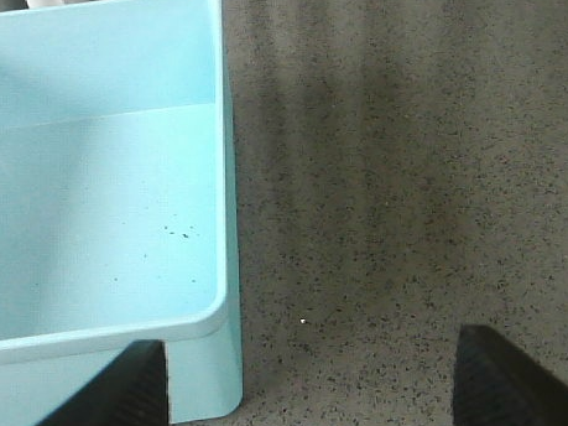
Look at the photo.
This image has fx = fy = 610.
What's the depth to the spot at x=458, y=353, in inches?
4.4 inches

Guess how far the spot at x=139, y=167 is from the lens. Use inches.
19.3 inches

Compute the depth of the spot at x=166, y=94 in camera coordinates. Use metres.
0.537 metres

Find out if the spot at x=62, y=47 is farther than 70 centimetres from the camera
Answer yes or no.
no

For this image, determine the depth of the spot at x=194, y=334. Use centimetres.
26.3 centimetres

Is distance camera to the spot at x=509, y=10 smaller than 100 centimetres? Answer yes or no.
yes

